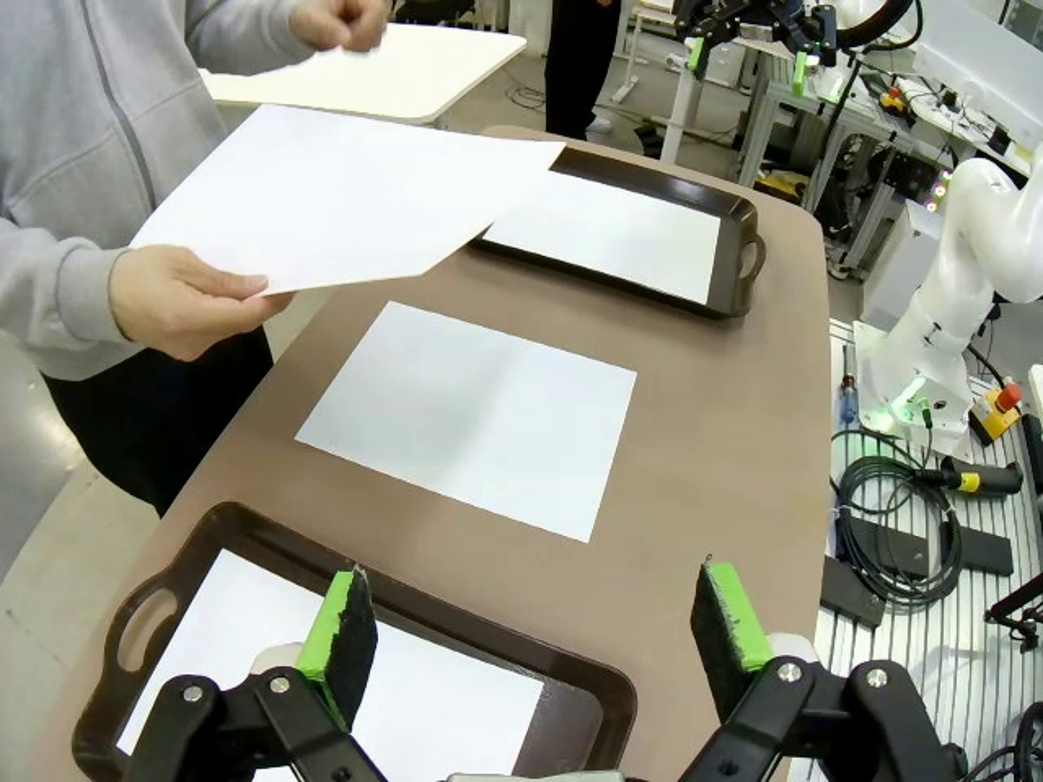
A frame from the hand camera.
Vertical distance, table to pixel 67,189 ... 240 millimetres
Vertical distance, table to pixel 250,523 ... 18 millimetres
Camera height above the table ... 472 millimetres
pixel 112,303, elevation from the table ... 229 millimetres
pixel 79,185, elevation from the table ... 237 millimetres
